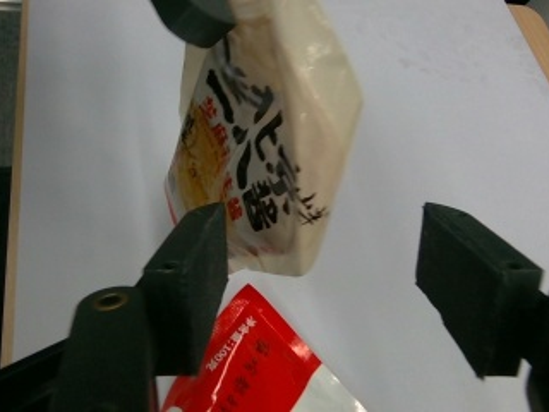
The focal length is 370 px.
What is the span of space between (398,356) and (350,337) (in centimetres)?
3.5

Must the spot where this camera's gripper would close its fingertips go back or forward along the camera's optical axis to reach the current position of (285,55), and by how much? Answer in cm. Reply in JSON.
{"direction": "back", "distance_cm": 3.4}

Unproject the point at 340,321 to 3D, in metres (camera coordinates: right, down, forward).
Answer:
(0.044, 0.076, 0.244)

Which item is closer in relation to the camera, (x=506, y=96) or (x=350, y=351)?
(x=350, y=351)

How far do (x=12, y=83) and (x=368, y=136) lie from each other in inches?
39.14

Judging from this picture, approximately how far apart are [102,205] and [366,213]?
18.5cm

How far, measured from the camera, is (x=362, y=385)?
230 millimetres

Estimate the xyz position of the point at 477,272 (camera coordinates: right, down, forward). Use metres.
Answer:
(0.041, 0.013, 0.073)

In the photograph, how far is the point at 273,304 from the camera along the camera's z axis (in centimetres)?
24.0

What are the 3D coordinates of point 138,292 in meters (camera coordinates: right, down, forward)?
(-0.024, 0.015, 0.067)

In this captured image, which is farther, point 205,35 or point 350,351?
point 350,351

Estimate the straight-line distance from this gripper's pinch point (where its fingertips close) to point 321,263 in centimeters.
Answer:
15.1

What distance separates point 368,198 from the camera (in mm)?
288

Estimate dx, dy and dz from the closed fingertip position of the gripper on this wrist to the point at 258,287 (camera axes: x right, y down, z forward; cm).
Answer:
(-2.5, 4.6, 13.1)

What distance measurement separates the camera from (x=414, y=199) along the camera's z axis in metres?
0.296

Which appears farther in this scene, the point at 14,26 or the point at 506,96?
the point at 14,26

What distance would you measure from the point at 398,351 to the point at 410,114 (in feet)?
0.677

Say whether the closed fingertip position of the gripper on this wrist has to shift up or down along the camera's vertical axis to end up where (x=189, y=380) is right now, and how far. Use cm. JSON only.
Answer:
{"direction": "down", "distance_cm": 8.7}

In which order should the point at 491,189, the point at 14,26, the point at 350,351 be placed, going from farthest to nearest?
the point at 14,26 → the point at 491,189 → the point at 350,351

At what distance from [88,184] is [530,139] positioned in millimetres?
393

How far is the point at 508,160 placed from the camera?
1.105 ft

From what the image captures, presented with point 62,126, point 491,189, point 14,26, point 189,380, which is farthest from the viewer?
point 14,26

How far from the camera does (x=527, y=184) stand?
0.330 metres

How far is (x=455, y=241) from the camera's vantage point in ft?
0.261

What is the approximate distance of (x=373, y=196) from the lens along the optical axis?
0.949ft

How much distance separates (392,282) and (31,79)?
0.968ft

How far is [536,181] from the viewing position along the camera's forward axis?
0.333 meters
